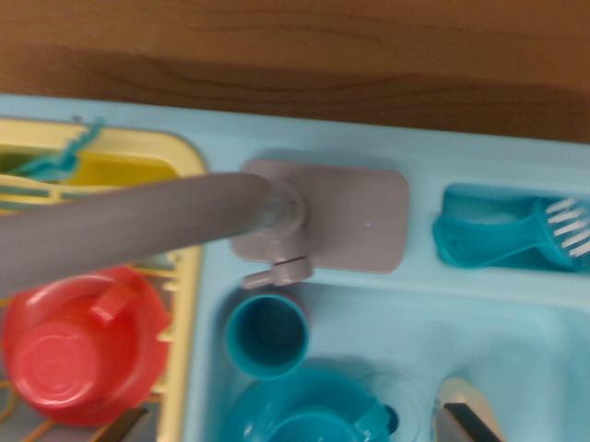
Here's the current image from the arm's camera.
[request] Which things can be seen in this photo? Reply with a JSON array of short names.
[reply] ["toy sink", "faucet", "dish rack", "red cup", "teal cup", "teal dish with a handle", "teal utensil", "fork", "wooden surface"]
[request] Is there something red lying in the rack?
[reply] Yes, there is.
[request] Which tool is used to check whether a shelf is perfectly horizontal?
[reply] A spirit level
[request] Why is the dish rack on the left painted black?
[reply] The dish rack on the left is yellow, not black.
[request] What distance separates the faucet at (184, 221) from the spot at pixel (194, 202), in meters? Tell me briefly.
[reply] approx 0.006 meters
